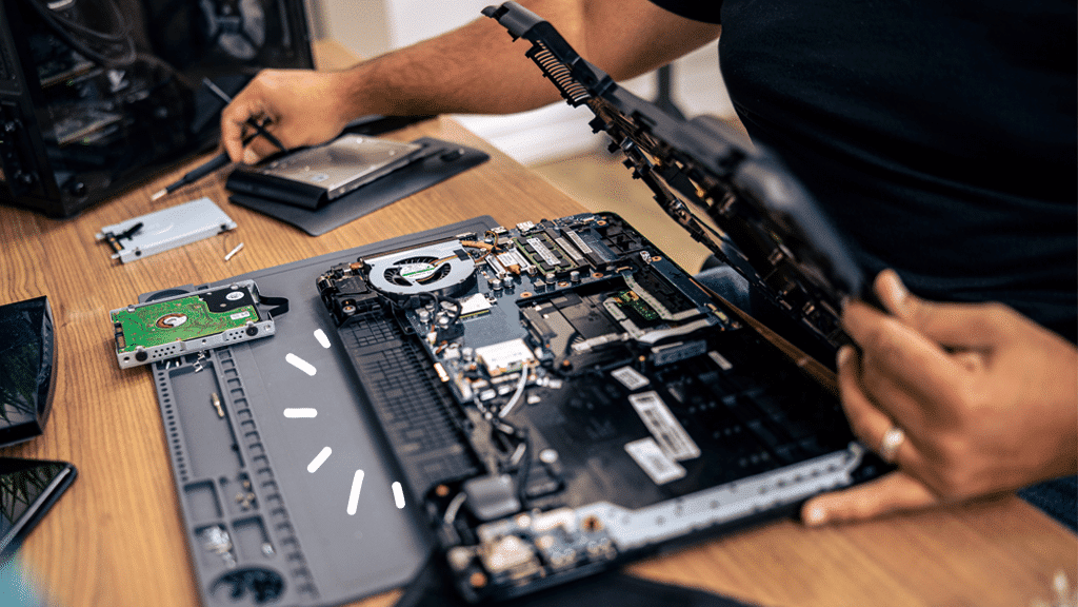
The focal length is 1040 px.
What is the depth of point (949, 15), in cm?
62.6
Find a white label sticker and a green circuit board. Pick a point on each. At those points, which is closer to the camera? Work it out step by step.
White label sticker: pixel (664, 426), depth: about 54.6 cm
Green circuit board: pixel (177, 320), depth: about 65.6 cm
Compare the depths: 54.6 < 65.6
Answer: white label sticker
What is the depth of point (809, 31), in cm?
69.6
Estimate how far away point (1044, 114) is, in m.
0.59
